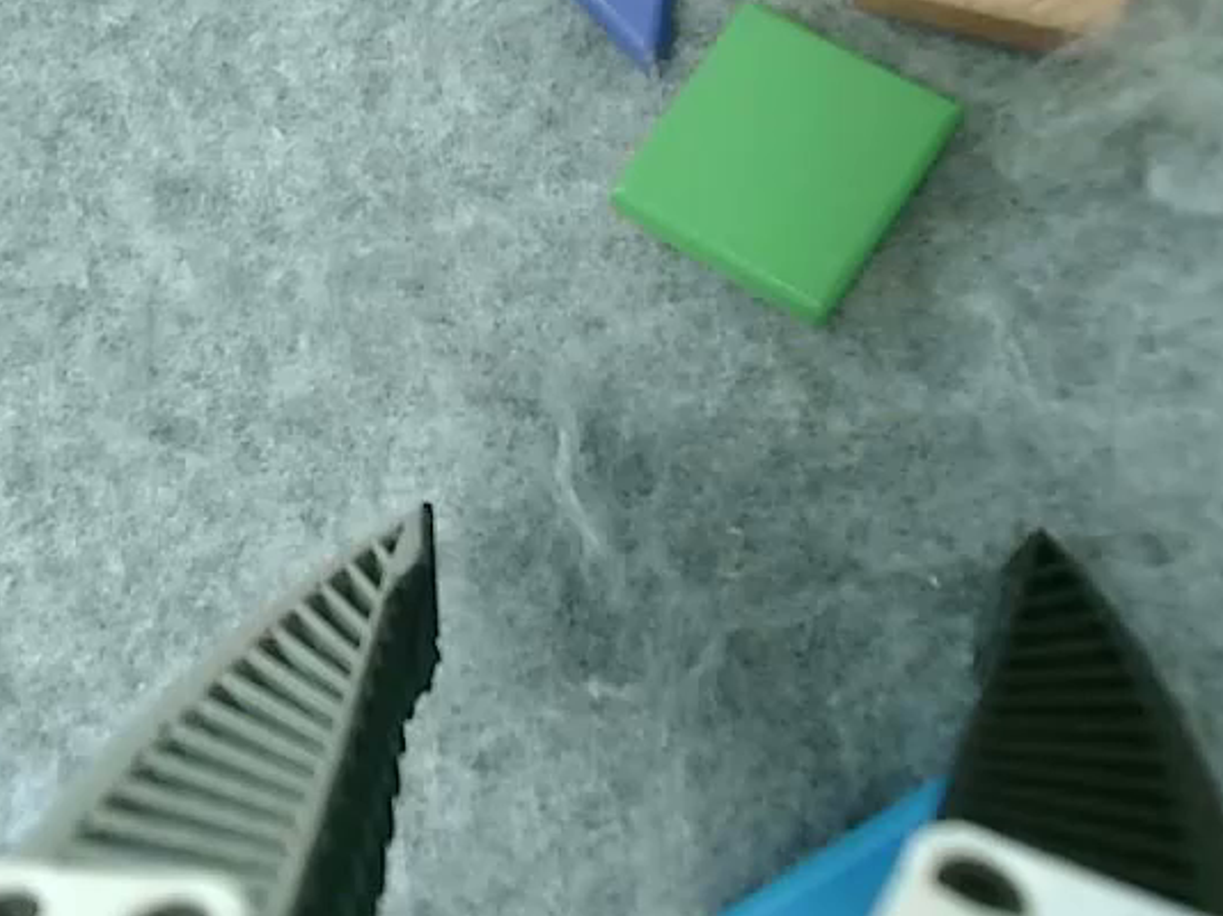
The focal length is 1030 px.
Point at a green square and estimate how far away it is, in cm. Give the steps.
Location: (786, 156)
Opposite edges: (713, 264), (853, 55)
Apparent size = √((853 - 713)² + (264 - 55)²) = 252 px
True size ≈ 3.5 cm
Distance = focal length × true size / apparent size = 1030 × 3.5 / 252 = 14.3 cm
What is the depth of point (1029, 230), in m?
0.143
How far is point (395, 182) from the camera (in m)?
0.169
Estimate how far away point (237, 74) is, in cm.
18.0
